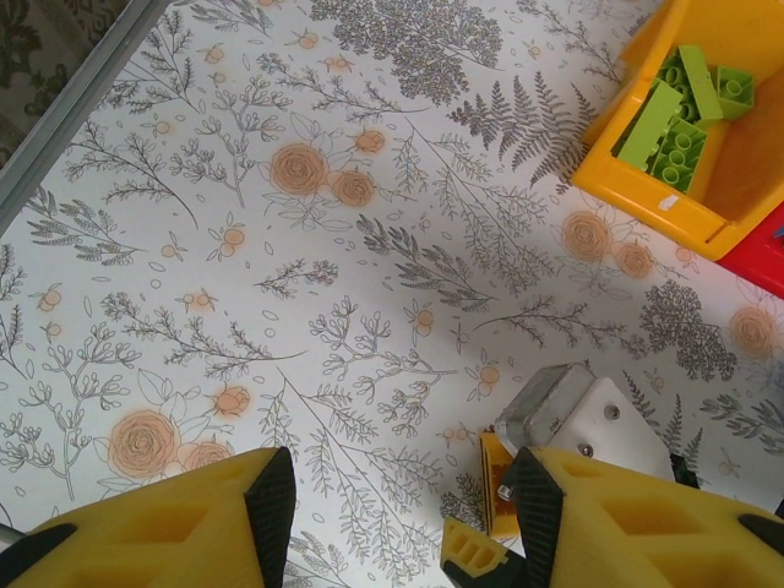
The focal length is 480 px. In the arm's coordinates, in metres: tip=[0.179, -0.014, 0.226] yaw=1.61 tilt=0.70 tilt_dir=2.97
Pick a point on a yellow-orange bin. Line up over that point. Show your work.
Yellow-orange bin: at (736, 190)
Where the gripper would land: (345, 427)
Gap right in the picture: about 0.274 m
Gap up in the picture: about 0.158 m
Picture right, in the arm's axes = (cos(yaw), sin(yaw)) = (cos(1.61), sin(1.61)) = (-0.039, 0.999)
Picture up, in the arm's axes = (-sin(yaw), cos(yaw)) = (-0.999, -0.039)
Move = gap right * picture right + gap up * picture up = 0.274 * (-0.039, 0.999) + 0.158 * (-0.999, -0.039) = (-0.169, 0.268) m
Goal = tip + move = (0.179, -0.014) + (-0.169, 0.268) = (0.010, 0.254) m
Length of the move = sqrt((-0.169)^2 + 0.268^2) = 0.317 m
Lined up before moving (within 0.02 m)? 0.317 >= 0.02, so no
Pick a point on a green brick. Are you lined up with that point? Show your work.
Green brick: at (663, 104)
Where the gripper would land: (345, 427)
Gap right in the picture: about 0.214 m
Gap up in the picture: about 0.213 m
Picture right, in the arm's axes = (cos(yaw), sin(yaw)) = (cos(1.61), sin(1.61)) = (-0.039, 0.999)
Picture up, in the arm's axes = (-sin(yaw), cos(yaw)) = (-0.999, -0.039)
Move = gap right * picture right + gap up * picture up = 0.214 * (-0.039, 0.999) + 0.213 * (-0.999, -0.039) = (-0.221, 0.205) m
Goal = tip + move = (0.179, -0.014) + (-0.221, 0.205) = (-0.042, 0.191) m
Length of the move = sqrt((-0.221)^2 + 0.205^2) = 0.301 m
Lined up (within 0.02 m)? 0.301 >= 0.02, so no
